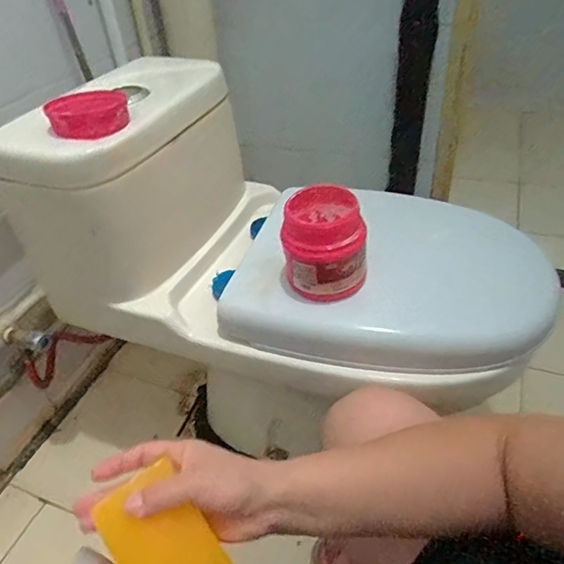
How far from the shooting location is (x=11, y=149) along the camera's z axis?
55.9 centimetres

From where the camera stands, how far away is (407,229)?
814 mm

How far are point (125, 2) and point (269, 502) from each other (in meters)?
1.04

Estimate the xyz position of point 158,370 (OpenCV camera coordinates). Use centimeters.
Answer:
(-27.5, 19.7, 106.8)

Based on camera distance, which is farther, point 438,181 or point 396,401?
point 438,181

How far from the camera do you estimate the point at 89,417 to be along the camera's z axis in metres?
1.02

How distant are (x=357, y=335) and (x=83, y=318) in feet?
1.34

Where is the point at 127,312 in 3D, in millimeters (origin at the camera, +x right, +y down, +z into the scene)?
(-210, 41, 650)

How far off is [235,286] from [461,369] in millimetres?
291

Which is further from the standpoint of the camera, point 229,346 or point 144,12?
point 144,12

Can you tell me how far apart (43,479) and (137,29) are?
0.96 meters

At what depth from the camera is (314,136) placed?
53.47 inches

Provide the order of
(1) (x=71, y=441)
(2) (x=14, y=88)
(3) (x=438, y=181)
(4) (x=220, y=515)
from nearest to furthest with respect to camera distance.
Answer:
(4) (x=220, y=515) → (2) (x=14, y=88) → (1) (x=71, y=441) → (3) (x=438, y=181)

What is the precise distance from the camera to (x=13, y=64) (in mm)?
872

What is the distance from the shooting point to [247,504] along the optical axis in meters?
0.36

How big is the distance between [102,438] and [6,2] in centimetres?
83.1

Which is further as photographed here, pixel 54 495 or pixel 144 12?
pixel 144 12

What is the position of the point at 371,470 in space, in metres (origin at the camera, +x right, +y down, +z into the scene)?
(0.072, 0.153, 0.388)

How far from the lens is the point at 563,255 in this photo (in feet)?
4.31

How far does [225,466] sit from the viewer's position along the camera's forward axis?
37.4 centimetres

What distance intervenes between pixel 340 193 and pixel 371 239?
1.054 ft

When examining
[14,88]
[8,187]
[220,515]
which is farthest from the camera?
[14,88]

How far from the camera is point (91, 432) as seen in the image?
1.00 meters
